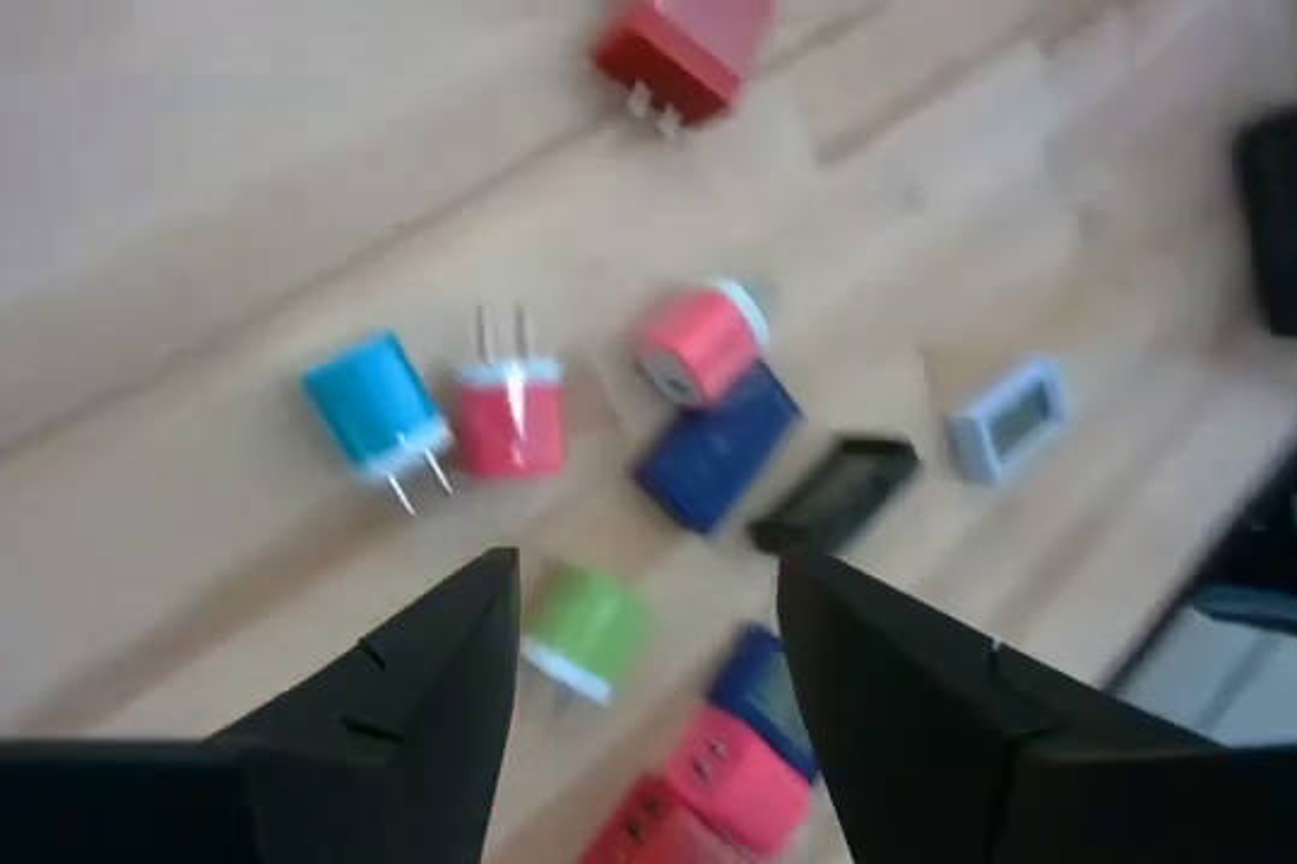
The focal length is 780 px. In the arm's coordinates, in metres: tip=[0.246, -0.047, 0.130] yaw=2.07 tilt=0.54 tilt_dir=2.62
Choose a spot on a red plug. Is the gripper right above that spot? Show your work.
Red plug: at (511, 417)
Going straight down, the gripper lands at: (404, 469)
Offset right in the picture ≈ 0.024 m
Offset up in the picture ≈ 0.017 m
Picture right, in the arm's axes = (cos(yaw), sin(yaw)) = (cos(2.07), sin(2.07)) = (-0.479, 0.878)
Picture up, in the arm's axes = (-sin(yaw), cos(yaw)) = (-0.878, -0.479)
Move = offset right × picture right + offset up × picture up = 0.024 × (-0.479, 0.878) + 0.017 × (-0.878, -0.479) = (-0.026, 0.013) m
Goal = tip + move = (0.246, -0.047) + (-0.026, 0.013) = (0.220, -0.034) m
Length of the move = √((-0.026)² + 0.013²) = 0.029 m
Lined up (within 0.02 m)? 0.029 ≥ 0.02, so no
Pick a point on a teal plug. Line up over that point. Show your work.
Teal plug: at (374, 405)
Going straight down, the gripper lands at: (404, 469)
Offset right in the picture ≈ -0.015 m
Offset up in the picture ≈ 0.021 m
Picture right, in the arm's axes = (cos(yaw), sin(yaw)) = (cos(2.07), sin(2.07)) = (-0.479, 0.878)
Picture up, in the arm's axes = (-sin(yaw), cos(yaw)) = (-0.878, -0.479)
Move = offset right × picture right + offset up × picture up = -0.015 × (-0.479, 0.878) + 0.021 × (-0.878, -0.479) = (-0.011, -0.023) m
Goal = tip + move = (0.246, -0.047) + (-0.011, -0.023) = (0.235, -0.070) m
Length of the move = √((-0.011)² + (-0.023)²) = 0.025 m
Already lined up (within 0.02 m)? 0.025 ≥ 0.02, so no
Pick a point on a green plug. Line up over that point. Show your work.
Green plug: at (583, 626)
Going straight down, the gripper lands at: (404, 469)
Offset right in the picture ≈ 0.047 m
Offset up in the picture ≈ -0.047 m
Picture right, in the arm's axes = (cos(yaw), sin(yaw)) = (cos(2.07), sin(2.07)) = (-0.479, 0.878)
Picture up, in the arm's axes = (-sin(yaw), cos(yaw)) = (-0.878, -0.479)
Move = offset right × picture right + offset up × picture up = 0.047 × (-0.479, 0.878) + (-0.047) × (-0.878, -0.479) = (0.019, 0.064) m
Goal = tip + move = (0.246, -0.047) + (0.019, 0.064) = (0.265, 0.017) m
Length of the move = √(0.019² + 0.064²) = 0.067 m
Already lined up (within 0.02 m)? 0.067 ≥ 0.02, so no
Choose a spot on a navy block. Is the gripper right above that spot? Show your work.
Navy block: at (720, 448)
Going straight down, the gripper lands at: (404, 469)
Offset right in the picture ≈ 0.104 m
Offset up in the picture ≈ 0.004 m
Picture right, in the arm's axes = (cos(yaw), sin(yaw)) = (cos(2.07), sin(2.07)) = (-0.479, 0.878)
Picture up, in the arm's axes = (-sin(yaw), cos(yaw)) = (-0.878, -0.479)
Move = offset right × picture right + offset up × picture up = 0.104 × (-0.479, 0.878) + 0.004 × (-0.878, -0.479) = (-0.053, 0.089) m
Goal = tip + move = (0.246, -0.047) + (-0.053, 0.089) = (0.193, 0.042) m
Length of the move = √((-0.053)² + 0.089²) = 0.104 m
Lined up (within 0.02 m)? 0.104 ≥ 0.02, so no
